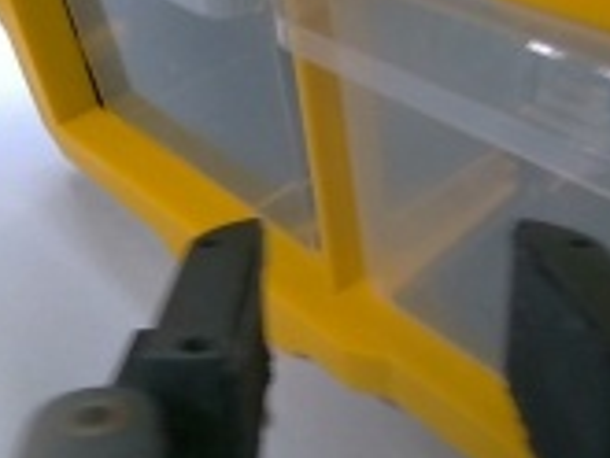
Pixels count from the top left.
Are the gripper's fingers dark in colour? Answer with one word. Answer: Yes
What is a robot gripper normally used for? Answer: It is normally used for grasping, holding and moving objects.
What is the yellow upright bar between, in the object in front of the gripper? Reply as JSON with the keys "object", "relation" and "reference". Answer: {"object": "yellow upright bar", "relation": "between", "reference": "two clear panels"}
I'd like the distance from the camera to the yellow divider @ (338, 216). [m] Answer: 0.169 m
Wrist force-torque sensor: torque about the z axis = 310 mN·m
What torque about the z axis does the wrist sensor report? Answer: The wrist sensor reports a torque of 310 mN·m about the z axis.
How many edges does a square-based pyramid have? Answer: A square-based pyramid has eight edges.
